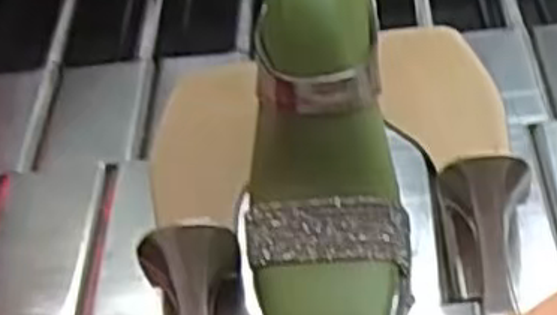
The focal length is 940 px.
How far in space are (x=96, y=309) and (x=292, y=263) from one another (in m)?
0.11

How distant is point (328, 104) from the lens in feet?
1.54

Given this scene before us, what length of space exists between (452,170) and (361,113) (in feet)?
0.18

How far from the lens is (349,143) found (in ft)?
1.56

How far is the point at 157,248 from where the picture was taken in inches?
18.10

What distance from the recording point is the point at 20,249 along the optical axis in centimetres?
54.9

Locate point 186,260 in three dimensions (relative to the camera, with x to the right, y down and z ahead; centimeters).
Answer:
(-4.2, 4.8, 46.1)

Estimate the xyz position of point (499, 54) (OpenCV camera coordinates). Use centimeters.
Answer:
(14.8, -6.9, 61.9)

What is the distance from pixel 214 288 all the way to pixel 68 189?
152 millimetres

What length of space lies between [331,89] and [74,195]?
185mm

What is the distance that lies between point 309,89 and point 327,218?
0.07m

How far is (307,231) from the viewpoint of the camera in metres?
0.48

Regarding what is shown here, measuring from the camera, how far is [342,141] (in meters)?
0.47

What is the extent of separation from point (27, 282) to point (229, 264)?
0.13m

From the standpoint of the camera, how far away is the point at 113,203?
565 millimetres

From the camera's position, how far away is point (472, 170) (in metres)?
0.46

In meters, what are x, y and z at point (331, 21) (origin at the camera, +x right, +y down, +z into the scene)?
(0.026, -0.066, 0.458)

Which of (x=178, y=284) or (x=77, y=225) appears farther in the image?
(x=77, y=225)

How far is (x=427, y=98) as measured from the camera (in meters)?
0.57

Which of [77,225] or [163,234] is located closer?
[163,234]
